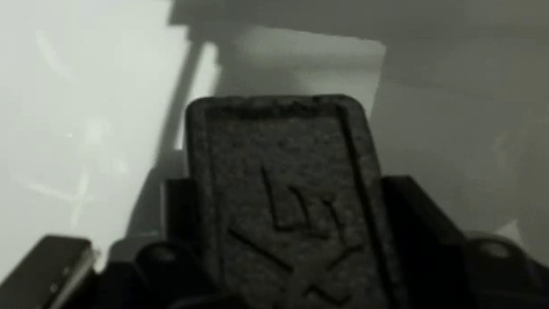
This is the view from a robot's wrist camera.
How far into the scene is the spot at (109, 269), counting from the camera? 12.4 cm
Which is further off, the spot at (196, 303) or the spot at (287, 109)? the spot at (287, 109)
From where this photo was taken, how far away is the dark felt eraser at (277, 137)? 16.9 cm
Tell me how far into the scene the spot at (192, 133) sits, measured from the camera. 16.6 cm
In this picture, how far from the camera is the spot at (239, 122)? 17.1 cm
